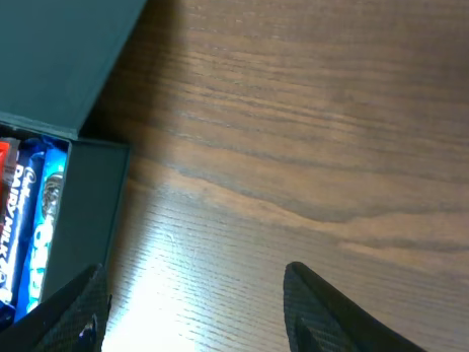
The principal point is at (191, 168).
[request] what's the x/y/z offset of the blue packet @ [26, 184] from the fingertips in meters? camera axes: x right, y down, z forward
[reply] (-0.122, -0.023, 0.148)
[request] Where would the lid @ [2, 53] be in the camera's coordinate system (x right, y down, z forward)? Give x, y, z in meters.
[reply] (-0.126, -0.076, 0.217)
